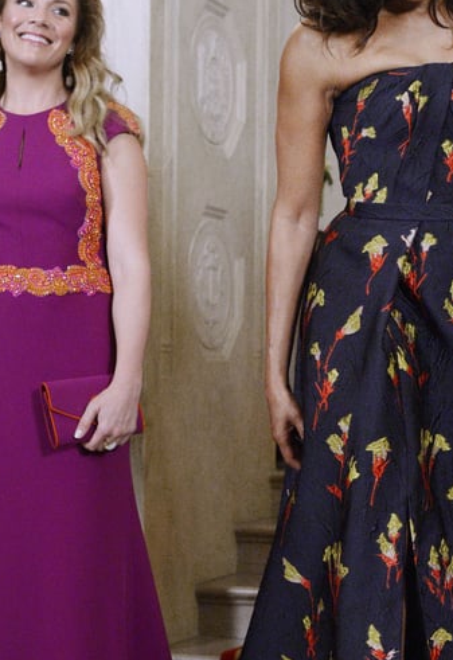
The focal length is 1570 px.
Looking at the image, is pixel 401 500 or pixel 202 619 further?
pixel 202 619

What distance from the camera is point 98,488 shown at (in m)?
2.92

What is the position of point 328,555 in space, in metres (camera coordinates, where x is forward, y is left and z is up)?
(2.61, -0.17, -0.38)

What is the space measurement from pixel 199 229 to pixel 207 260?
101mm

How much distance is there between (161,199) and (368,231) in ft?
5.29

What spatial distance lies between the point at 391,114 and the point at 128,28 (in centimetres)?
165

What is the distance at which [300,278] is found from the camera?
2.76m

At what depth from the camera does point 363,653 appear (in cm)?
252

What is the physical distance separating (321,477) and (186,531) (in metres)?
1.75

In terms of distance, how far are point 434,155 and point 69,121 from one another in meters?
0.76

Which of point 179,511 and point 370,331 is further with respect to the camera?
point 179,511

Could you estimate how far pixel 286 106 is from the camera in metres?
2.71

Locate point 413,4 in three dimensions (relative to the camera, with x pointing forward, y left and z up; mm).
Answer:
(2621, -308, 537)

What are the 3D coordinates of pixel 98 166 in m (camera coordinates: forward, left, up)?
(2.99, 0.24, 0.31)

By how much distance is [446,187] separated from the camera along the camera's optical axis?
2617 millimetres

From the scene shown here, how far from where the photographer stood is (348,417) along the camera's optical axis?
2592 millimetres

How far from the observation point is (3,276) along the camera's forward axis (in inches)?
116

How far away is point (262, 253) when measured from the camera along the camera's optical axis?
189 inches

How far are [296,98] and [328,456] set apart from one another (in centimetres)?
61

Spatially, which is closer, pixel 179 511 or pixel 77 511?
pixel 77 511

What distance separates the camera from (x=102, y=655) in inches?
113
